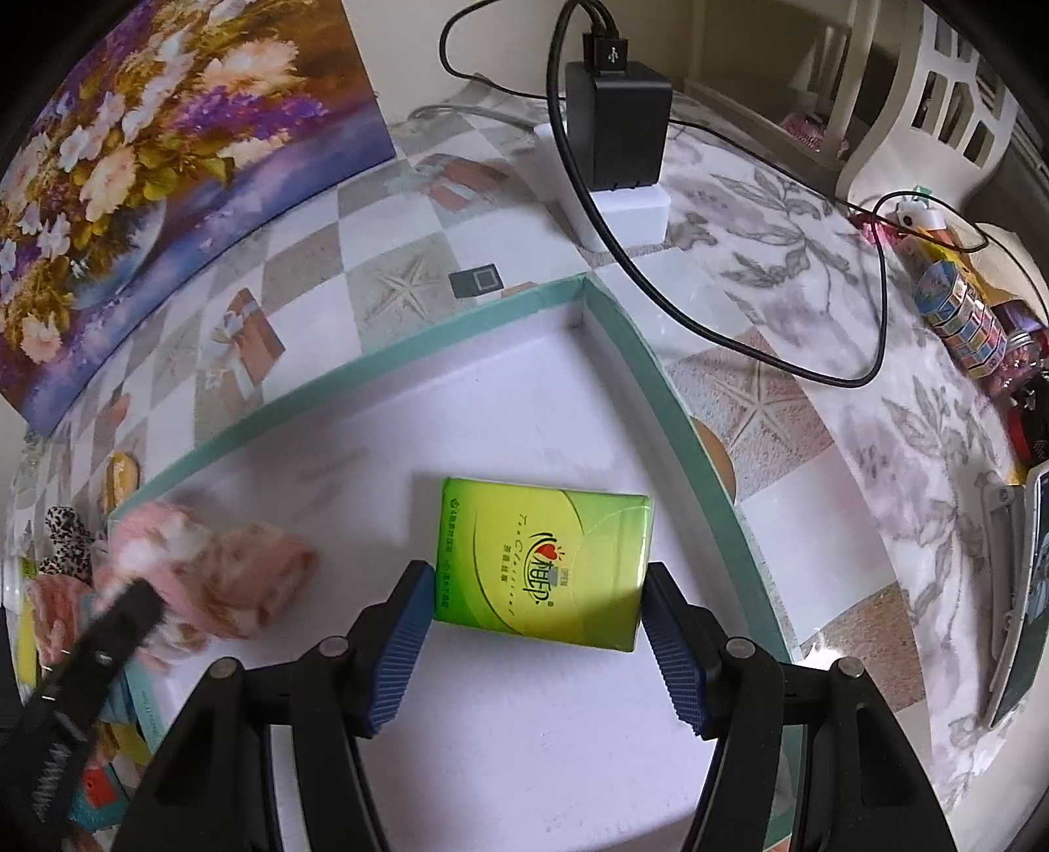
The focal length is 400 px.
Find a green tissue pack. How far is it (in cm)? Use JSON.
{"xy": [544, 563], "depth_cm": 11.2}
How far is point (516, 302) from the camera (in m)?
0.148
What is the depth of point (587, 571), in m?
0.109
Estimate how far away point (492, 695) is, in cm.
12.9
